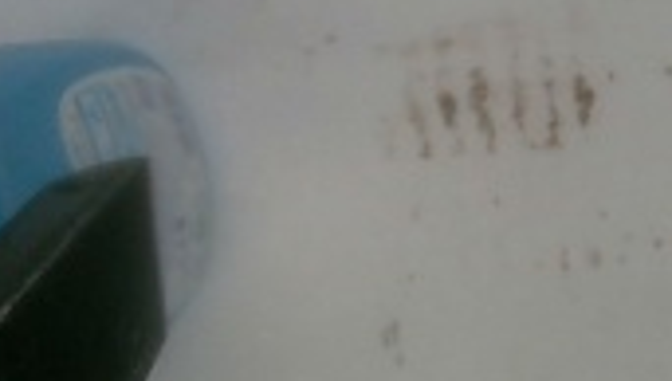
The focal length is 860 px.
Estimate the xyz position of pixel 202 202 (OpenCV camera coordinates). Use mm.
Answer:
(-44, 4, 288)

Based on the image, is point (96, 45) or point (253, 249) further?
point (253, 249)

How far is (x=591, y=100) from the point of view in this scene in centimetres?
28.0

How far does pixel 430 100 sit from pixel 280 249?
0.234 ft

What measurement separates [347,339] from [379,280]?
2.4 cm

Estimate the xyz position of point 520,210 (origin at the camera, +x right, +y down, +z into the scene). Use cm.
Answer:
(6.3, 0.7, 28.6)

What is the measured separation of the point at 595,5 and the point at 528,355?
4.75 inches

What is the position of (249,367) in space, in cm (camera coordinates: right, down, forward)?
(-3.0, 6.1, 29.9)

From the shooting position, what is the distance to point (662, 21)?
275 millimetres

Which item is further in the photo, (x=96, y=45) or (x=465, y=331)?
(x=465, y=331)

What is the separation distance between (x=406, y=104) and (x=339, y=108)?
0.073 ft

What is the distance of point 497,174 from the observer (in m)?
0.285

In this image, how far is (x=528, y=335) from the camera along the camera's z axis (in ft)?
0.961

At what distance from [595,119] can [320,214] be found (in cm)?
9.7

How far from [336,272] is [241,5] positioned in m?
0.094

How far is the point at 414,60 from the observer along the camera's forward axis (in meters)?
0.280

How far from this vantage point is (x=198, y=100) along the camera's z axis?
285mm

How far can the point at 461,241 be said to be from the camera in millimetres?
289

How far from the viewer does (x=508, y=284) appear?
11.43 inches

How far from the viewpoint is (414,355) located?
29.6cm
